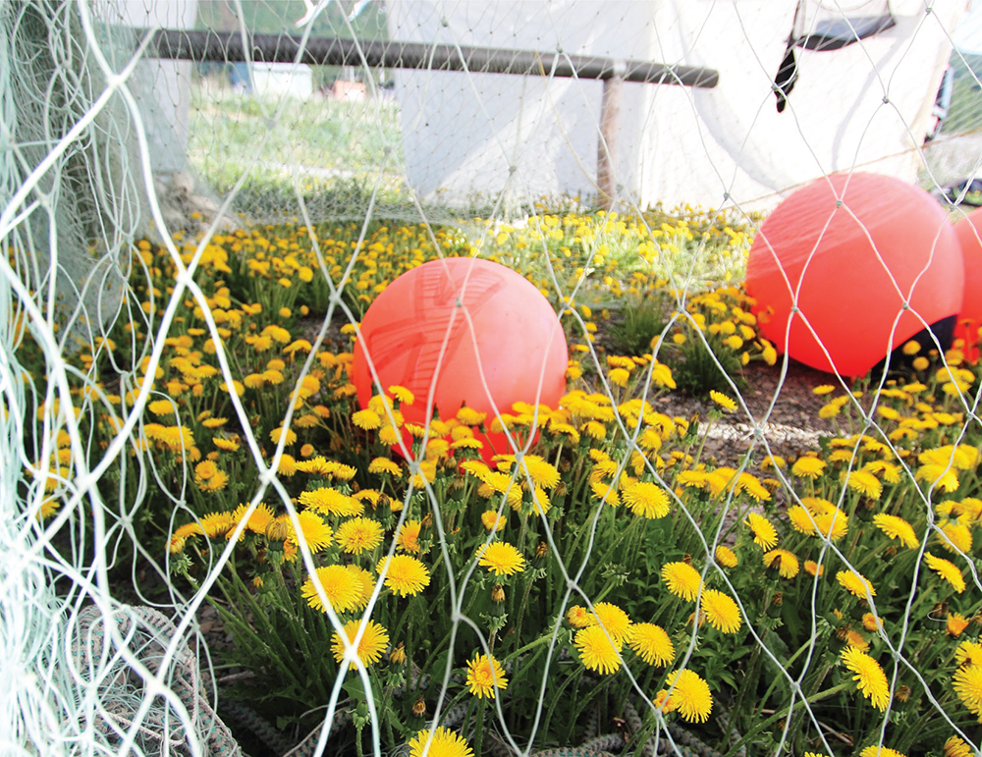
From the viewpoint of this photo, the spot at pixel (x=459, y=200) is 1.5m away.
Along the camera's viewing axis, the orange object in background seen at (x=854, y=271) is 1.0m out.
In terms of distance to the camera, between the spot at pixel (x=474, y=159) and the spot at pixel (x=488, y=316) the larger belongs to the spot at pixel (x=474, y=159).
